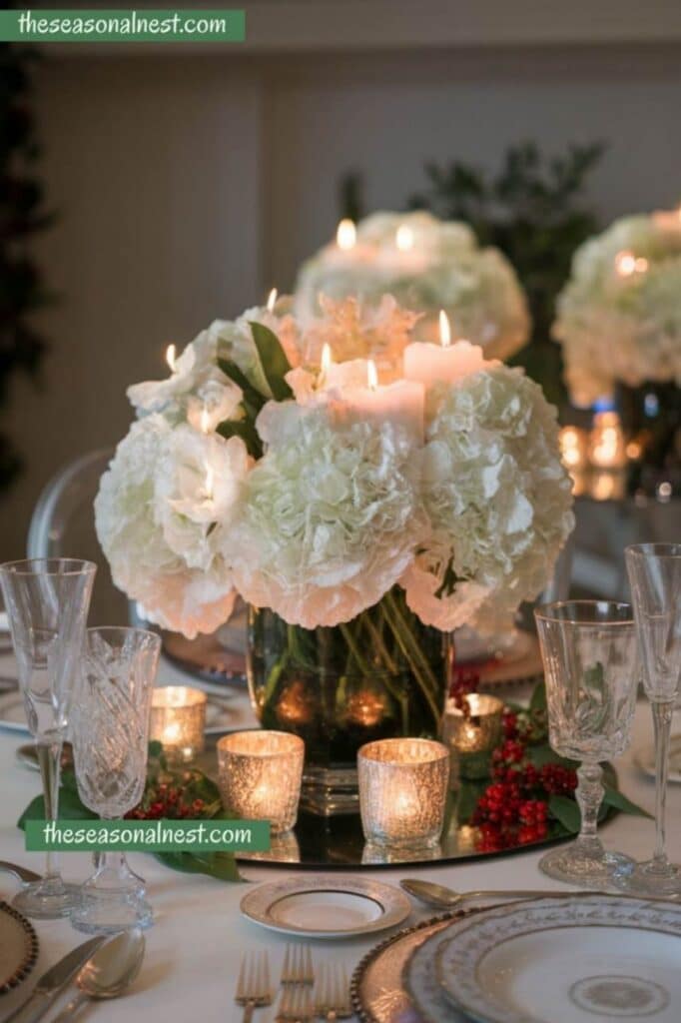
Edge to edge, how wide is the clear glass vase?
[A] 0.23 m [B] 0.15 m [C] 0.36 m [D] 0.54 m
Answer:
[B] 0.15 m
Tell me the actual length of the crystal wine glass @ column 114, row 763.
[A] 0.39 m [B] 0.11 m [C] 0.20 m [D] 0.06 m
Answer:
[C] 0.20 m
